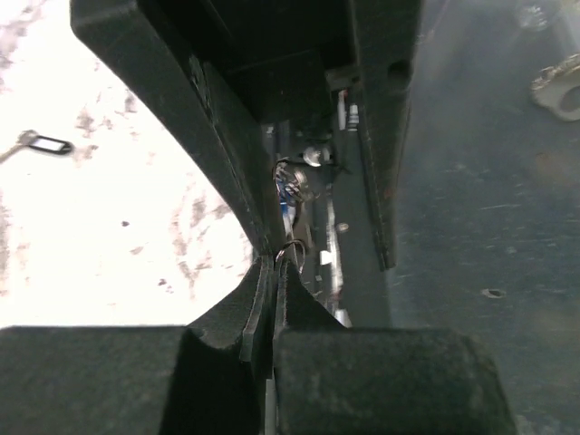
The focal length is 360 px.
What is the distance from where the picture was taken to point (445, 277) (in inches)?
16.61

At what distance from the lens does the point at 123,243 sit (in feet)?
1.251

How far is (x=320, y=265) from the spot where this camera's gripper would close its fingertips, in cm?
26.1

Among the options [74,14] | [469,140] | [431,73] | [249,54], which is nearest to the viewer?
[74,14]

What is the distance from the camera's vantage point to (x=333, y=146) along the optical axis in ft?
1.503

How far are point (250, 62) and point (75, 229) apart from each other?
0.337 meters

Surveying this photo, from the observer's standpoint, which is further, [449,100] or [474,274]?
[449,100]

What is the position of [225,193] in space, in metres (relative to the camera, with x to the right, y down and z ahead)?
(-0.026, -0.011, 0.135)

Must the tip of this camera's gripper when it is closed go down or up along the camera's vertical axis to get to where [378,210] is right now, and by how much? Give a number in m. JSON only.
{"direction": "up", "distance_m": 0.023}

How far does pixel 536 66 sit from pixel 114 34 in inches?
27.07

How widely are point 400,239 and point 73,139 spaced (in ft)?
1.331

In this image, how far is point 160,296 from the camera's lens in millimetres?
368

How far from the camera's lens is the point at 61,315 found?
0.348 m

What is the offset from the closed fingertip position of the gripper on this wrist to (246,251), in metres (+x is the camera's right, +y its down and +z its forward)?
(-0.045, 0.014, 0.250)

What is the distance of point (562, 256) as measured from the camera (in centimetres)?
45.7

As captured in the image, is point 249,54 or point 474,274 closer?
point 249,54

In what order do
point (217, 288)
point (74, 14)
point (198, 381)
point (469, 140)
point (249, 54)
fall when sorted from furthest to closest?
point (469, 140), point (217, 288), point (249, 54), point (74, 14), point (198, 381)

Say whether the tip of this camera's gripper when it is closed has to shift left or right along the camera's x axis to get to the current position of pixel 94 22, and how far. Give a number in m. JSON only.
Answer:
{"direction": "left", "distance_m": 0.043}

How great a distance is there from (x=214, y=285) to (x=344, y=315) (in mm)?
145

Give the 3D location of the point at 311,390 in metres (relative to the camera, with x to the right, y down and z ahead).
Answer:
(0.002, 0.014, 0.030)

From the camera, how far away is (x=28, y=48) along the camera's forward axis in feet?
1.468

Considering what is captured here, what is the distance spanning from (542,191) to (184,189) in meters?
0.479

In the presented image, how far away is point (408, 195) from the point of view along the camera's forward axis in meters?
0.454

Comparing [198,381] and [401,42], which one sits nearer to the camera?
[198,381]

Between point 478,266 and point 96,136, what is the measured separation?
48.9 centimetres

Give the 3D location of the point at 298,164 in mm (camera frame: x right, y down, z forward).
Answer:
(7, -72, 444)

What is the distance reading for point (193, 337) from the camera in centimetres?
4.1
